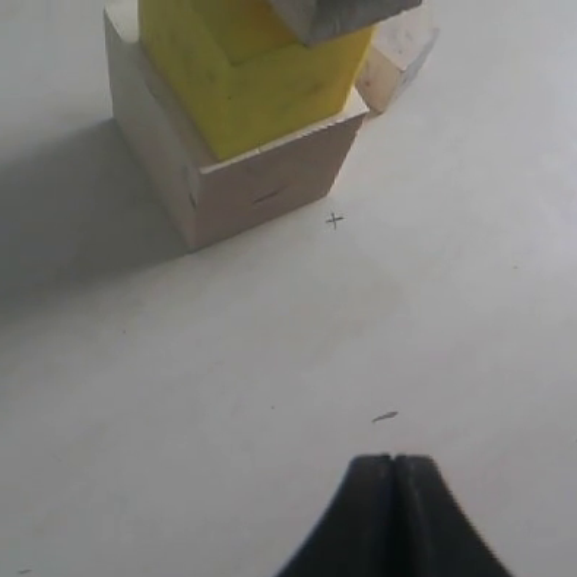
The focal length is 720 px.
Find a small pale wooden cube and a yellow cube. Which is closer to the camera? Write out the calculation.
Small pale wooden cube: pixel (214, 197), depth ~ 30.0 cm
Yellow cube: pixel (250, 83), depth ~ 24.2 cm
Compare the depths: 24.2 < 30.0
Closer: yellow cube
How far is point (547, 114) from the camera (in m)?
0.44
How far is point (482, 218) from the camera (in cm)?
40.3
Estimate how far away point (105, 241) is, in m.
0.34
